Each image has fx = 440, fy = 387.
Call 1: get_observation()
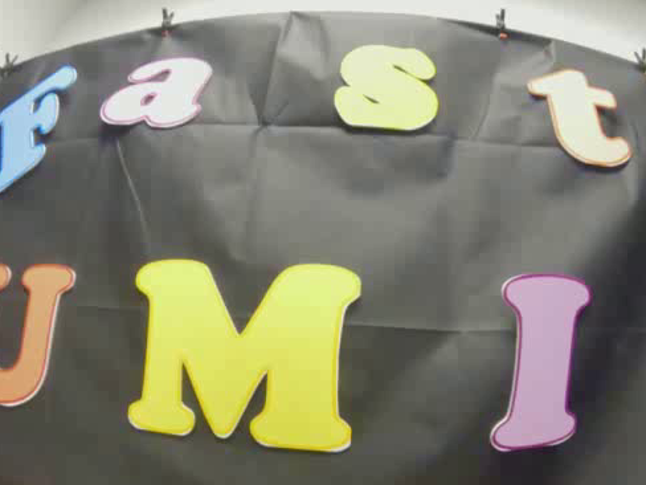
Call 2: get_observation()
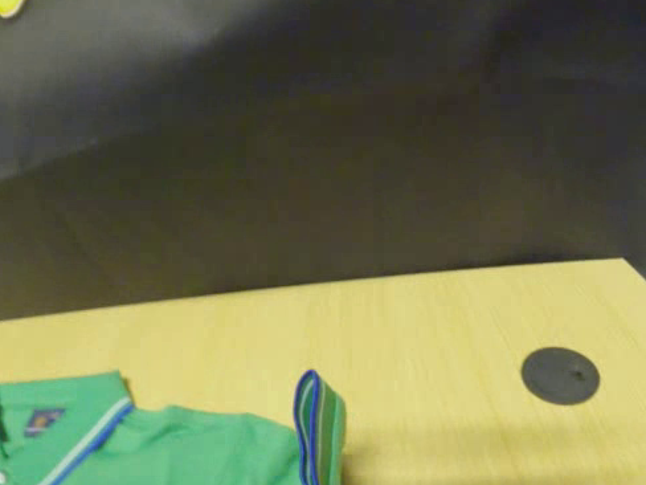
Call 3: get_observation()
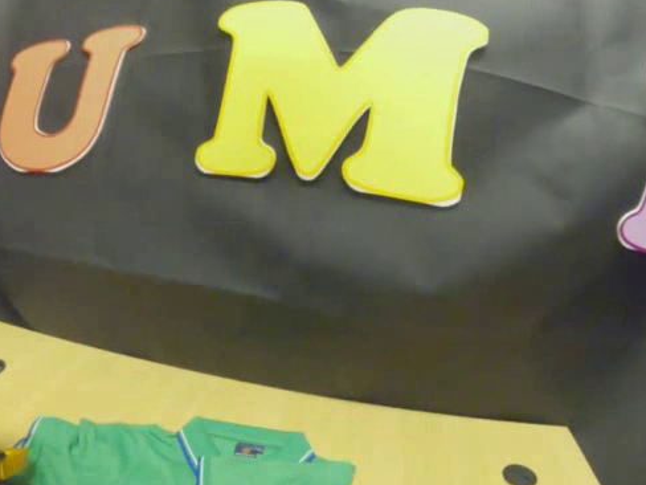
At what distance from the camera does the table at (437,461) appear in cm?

49.1 cm

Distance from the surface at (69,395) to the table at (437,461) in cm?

55.4 cm

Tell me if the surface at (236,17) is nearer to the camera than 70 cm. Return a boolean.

true

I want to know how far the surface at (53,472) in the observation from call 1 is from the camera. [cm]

50.6 cm

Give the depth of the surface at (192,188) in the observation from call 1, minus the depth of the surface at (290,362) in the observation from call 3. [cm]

9.4 cm

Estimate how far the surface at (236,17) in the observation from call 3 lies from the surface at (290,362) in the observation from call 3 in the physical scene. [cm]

58.9 cm

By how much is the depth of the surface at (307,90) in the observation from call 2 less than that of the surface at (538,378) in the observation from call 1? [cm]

29.2 cm

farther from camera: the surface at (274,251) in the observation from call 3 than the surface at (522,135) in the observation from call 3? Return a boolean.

true

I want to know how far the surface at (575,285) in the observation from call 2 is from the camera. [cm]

32.6 cm

